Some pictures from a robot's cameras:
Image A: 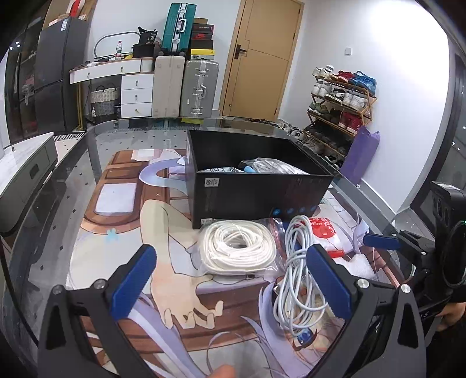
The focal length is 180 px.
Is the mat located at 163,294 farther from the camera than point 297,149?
no

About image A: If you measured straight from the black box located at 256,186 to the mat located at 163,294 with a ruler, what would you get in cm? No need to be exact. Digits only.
14

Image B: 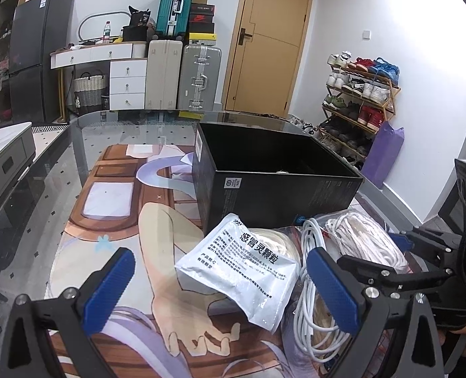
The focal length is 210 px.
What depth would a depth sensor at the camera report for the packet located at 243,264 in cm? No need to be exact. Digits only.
14

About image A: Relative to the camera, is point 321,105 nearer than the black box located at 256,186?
no

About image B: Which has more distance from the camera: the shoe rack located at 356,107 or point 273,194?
shoe rack located at 356,107

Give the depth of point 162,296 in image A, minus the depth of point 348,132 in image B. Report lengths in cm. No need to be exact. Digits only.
-142

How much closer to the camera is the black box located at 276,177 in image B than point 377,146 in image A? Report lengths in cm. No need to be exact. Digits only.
97

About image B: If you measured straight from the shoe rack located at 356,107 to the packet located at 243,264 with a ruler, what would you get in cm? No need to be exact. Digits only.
182

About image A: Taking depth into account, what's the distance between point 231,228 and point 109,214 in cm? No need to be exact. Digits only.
15

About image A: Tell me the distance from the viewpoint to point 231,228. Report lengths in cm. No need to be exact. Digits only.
18

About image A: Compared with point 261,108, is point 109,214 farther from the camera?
no

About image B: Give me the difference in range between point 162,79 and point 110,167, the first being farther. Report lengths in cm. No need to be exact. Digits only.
130

